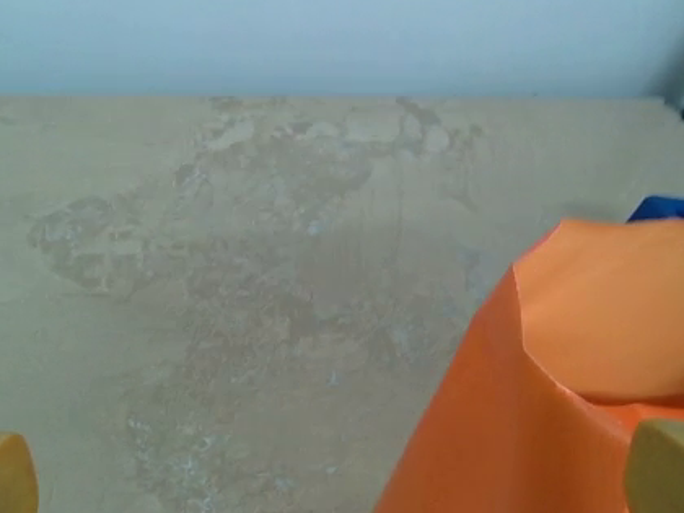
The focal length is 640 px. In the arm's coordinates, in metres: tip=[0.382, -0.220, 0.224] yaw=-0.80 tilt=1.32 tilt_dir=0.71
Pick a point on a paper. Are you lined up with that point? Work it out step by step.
Paper: at (570, 406)
Where the gripper would land, going straight down: below the picture
Gap right in the picture: about 0.042 m
Gap up in the picture: about 0.013 m
Picture right, in the arm's axes = (cos(yaw), sin(yaw)) = (cos(-0.80), sin(-0.80)) = (0.697, -0.717)
Picture up, in the arm's axes = (-sin(yaw), cos(yaw)) = (0.717, 0.697)
Move = gap right * picture right + gap up * picture up = 0.042 * (0.697, -0.717) + 0.013 * (0.717, 0.697) = (0.039, -0.021) m
Target = tip + move = (0.382, -0.220) + (0.039, -0.021) = (0.421, -0.241) m
Distance to move = sqrt(0.039^2 + (-0.021)^2) = 0.044 m
Lined up (within 0.02 m)? 0.044 >= 0.02, so no
